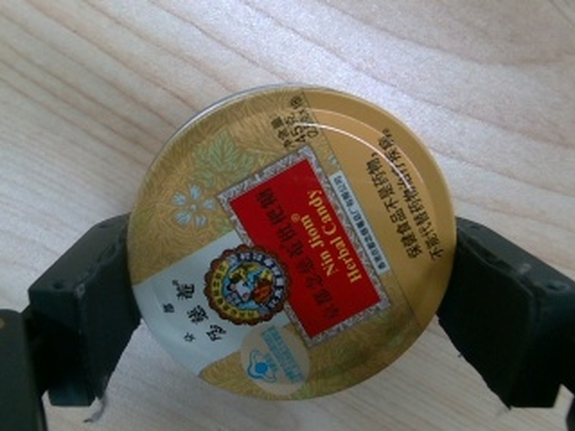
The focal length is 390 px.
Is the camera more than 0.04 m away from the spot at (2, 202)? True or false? true
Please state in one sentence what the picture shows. The picture shows a round, gold-coloured tin of Nin Jiom Herbal Candy between two black gripper fingers, above a pale wood-grain surface.
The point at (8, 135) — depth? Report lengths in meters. approximately 0.088 m
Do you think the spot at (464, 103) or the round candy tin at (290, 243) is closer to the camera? the round candy tin at (290, 243)
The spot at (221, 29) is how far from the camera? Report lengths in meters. approximately 0.090 m
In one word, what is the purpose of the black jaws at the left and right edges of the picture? Gripping
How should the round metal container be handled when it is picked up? Hold it firmly by its sides without squeezing hard enough to dent it.
